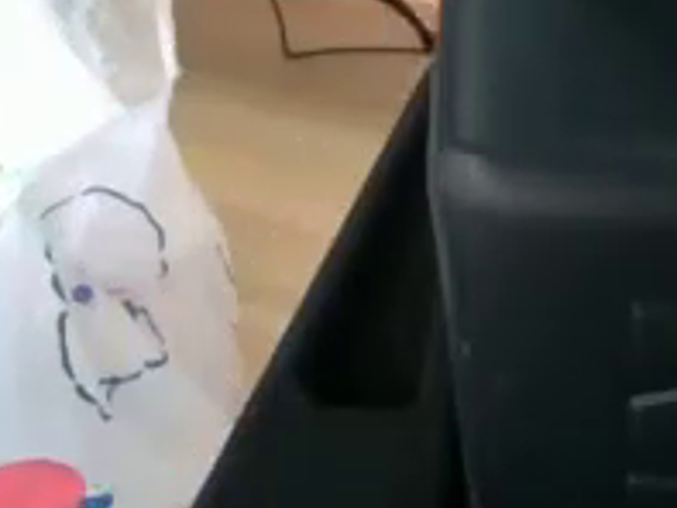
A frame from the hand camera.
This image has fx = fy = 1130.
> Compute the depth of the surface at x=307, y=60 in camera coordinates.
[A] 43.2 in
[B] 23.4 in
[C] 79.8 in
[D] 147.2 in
[B]
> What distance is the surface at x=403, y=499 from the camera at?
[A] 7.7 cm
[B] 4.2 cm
[A]
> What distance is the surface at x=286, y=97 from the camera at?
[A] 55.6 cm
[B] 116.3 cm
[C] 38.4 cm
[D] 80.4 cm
[A]
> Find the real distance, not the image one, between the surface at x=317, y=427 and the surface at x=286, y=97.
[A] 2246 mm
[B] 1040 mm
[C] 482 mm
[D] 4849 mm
[C]
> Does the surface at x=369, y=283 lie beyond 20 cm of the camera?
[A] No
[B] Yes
[A]
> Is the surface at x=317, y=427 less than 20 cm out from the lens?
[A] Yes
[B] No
[A]
